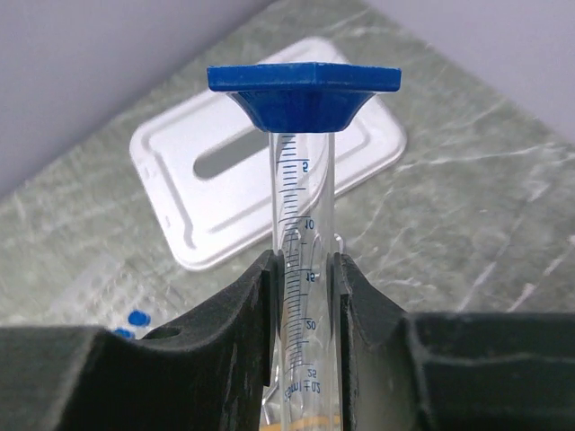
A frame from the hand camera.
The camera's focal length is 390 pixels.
Question: Verify: pixel (x=453, y=83) has smaller depth from the camera than pixel (x=340, y=294).
Answer: No.

Question: Say the depth of pixel (x=168, y=256). Tell me briefly.
Answer: Approximately 450 millimeters.

Question: If you stretched a string from pixel (x=545, y=190) straight to pixel (x=54, y=33), how long would it be? Tell me briefly.
Answer: approx 564 millimeters

